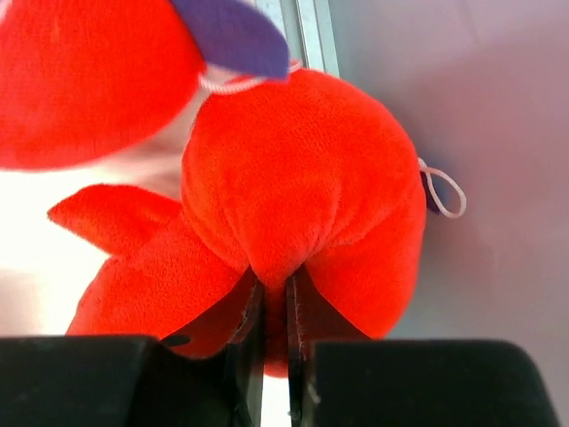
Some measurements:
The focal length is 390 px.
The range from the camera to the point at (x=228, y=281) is 13.3cm.
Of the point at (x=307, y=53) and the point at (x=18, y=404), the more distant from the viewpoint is the point at (x=307, y=53).
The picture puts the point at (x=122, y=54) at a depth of 10.3cm.
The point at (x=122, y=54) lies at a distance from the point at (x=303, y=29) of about 12.5cm.
